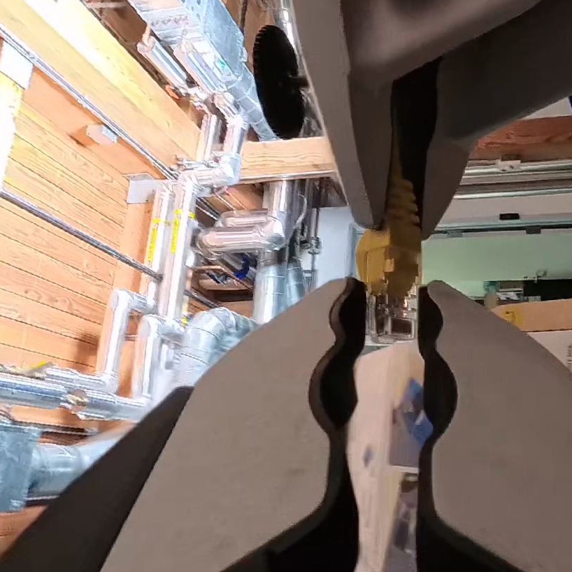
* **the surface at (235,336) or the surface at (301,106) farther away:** The surface at (235,336)
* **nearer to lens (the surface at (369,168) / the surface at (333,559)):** The surface at (333,559)
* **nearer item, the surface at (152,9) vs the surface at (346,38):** The surface at (346,38)
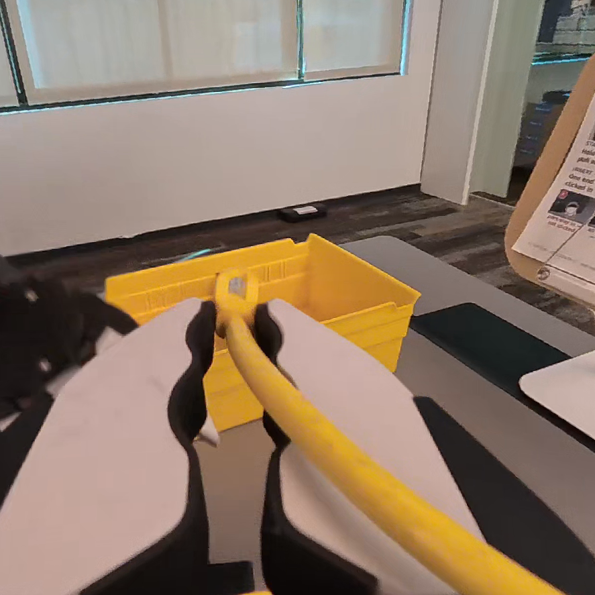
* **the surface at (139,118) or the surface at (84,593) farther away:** The surface at (139,118)
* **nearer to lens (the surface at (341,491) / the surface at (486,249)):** The surface at (341,491)
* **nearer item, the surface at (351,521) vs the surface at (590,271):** The surface at (351,521)
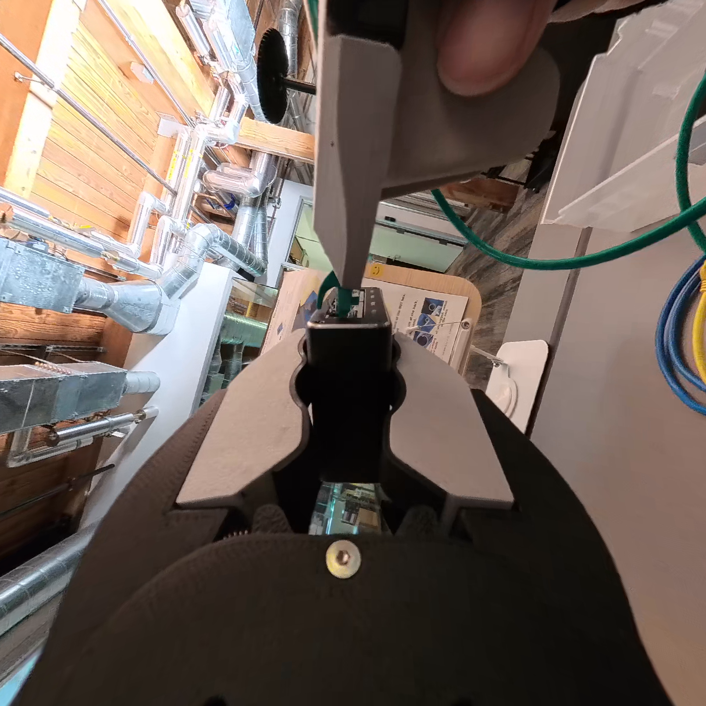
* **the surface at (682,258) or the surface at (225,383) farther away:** The surface at (225,383)
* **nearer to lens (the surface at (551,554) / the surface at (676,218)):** The surface at (551,554)
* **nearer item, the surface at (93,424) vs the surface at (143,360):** The surface at (93,424)
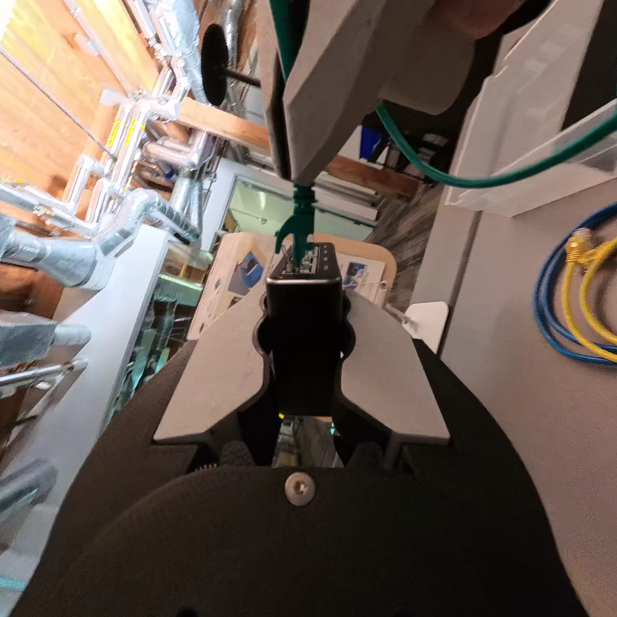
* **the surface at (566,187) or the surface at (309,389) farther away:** The surface at (566,187)
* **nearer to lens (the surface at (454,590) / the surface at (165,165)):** The surface at (454,590)
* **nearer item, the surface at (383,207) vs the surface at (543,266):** The surface at (543,266)
